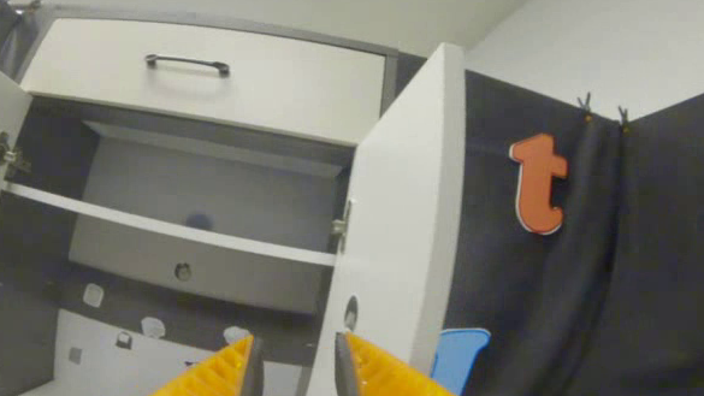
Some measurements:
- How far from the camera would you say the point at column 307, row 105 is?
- 47.0 cm
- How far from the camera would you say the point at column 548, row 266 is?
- 88.8 cm
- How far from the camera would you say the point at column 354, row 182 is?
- 45.4 cm
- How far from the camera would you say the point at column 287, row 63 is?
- 47.6 cm
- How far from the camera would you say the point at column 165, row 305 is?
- 65.6 cm
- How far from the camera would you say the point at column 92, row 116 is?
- 45.9 cm
